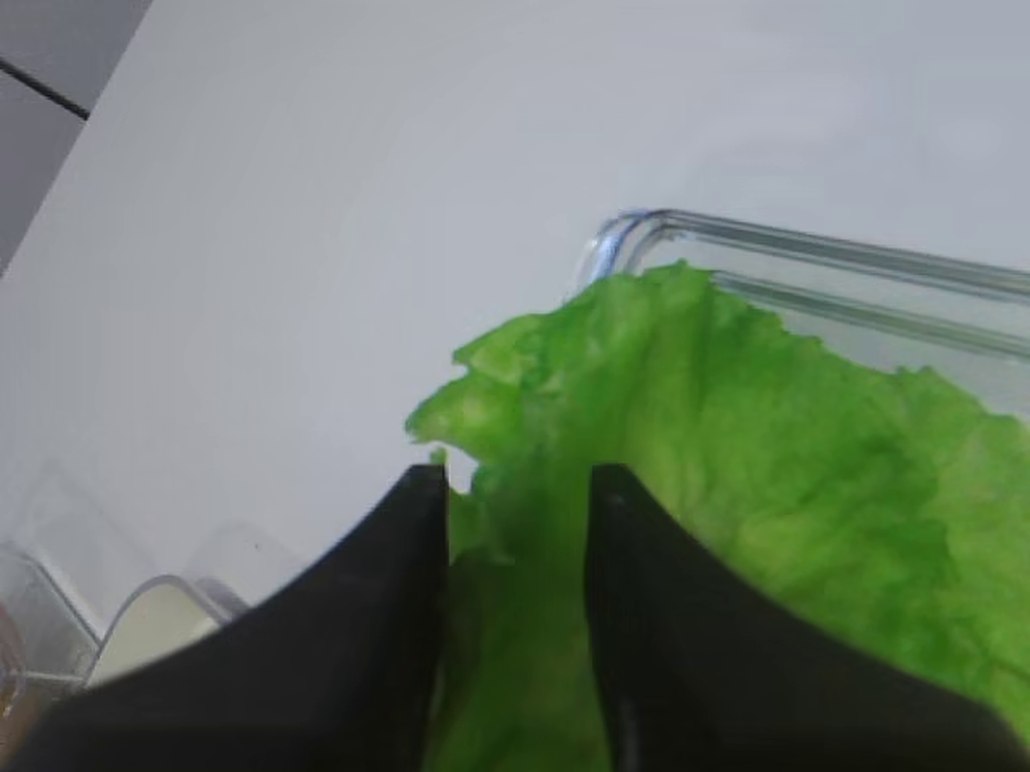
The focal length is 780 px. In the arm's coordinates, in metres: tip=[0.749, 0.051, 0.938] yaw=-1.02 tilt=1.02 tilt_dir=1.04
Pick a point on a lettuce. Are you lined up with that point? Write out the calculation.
Lettuce: at (757, 484)
Going straight down, the gripper lands at: (516, 522)
Offset right in the picture ≈ 0.024 m
Offset up in the picture ≈ 0.012 m
Picture right, in the arm's axes = (cos(yaw), sin(yaw)) = (cos(-1.02), sin(-1.02)) = (0.523, -0.852)
Picture up, in the arm's axes = (-sin(yaw), cos(yaw)) = (0.852, 0.523)
Move = offset right × picture right + offset up × picture up = 0.024 × (0.523, -0.852) + 0.012 × (0.852, 0.523) = (0.023, -0.014) m
Target = tip + move = (0.749, 0.051) + (0.023, -0.014) = (0.772, 0.037) m
Length of the move = √(0.023² + (-0.014)²) = 0.027 m
Lined up (within 0.02 m)? 0.027 ≥ 0.02, so no
